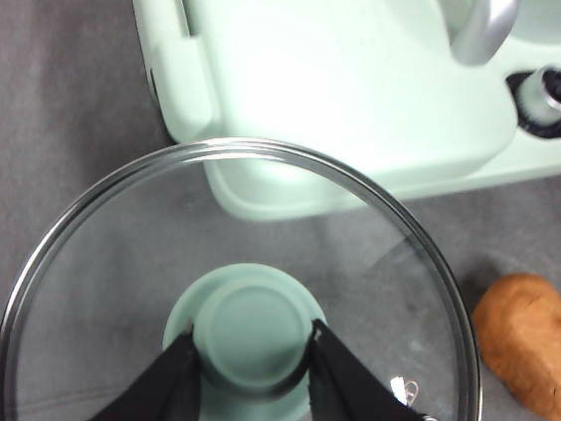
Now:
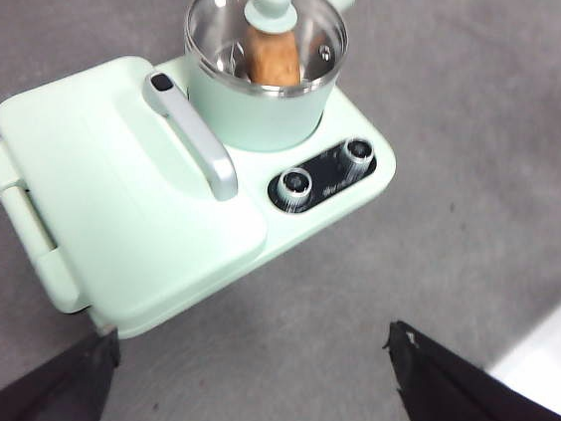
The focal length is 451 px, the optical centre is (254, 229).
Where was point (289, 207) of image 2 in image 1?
[527, 124]
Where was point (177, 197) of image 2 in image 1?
[397, 33]
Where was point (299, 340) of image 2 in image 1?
hidden
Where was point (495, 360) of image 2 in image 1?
out of view
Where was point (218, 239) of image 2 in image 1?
[442, 119]
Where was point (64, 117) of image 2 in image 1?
out of view
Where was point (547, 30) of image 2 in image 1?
out of view
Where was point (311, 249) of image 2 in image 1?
[505, 198]
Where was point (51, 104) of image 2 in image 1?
out of view
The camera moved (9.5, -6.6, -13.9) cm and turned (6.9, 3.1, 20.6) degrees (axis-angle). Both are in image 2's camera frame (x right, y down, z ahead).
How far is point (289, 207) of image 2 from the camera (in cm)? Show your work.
Match in image 1: (527, 124)
Lens distortion: small
Without the rotation = (527, 124) rotated by (-6.9, -3.1, -20.6) degrees = (446, 102)
Shift in x = 446 - 289 = 157 px
Pixels from centre = 446 - 254 = 192 px
Depth = (focal length · move right - pixels from centre · move ahead) / shift = (451 · 9.5 - 192 · (-13.9)) / 157 = (4284.5 - (-2668.8)) / 157 = 6953.3 / 157 = 44.3 cm
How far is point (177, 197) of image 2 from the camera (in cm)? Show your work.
Match in image 1: (397, 33)
Lens distortion: small
Without the rotation = (397, 33) rotated by (-6.9, -3.1, -20.6) degrees = (301, 65)
Shift in y = 65 - 197 = -132 px
Pixels from centre = 65 - 229 = -164 px
Depth = (focal length · move down - pixels from centre · move ahead) / shift = (451 · (-6.6) - (-164) · (-13.9)) / (-132) = (-2976.6 - 2279.6) / (-132) = -5256.2 / (-132) = 39.8 cm
